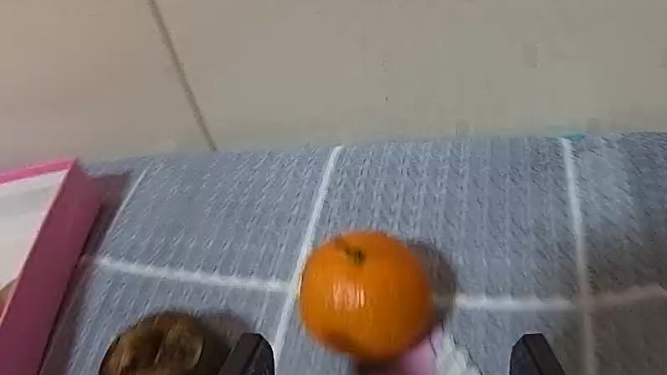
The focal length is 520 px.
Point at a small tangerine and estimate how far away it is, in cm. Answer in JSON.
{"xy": [366, 305], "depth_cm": 14.4}
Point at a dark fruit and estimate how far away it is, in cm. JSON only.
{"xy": [156, 362], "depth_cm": 14.2}
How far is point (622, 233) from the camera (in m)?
0.18
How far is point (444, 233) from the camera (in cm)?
19.4
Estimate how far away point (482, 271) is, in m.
0.18
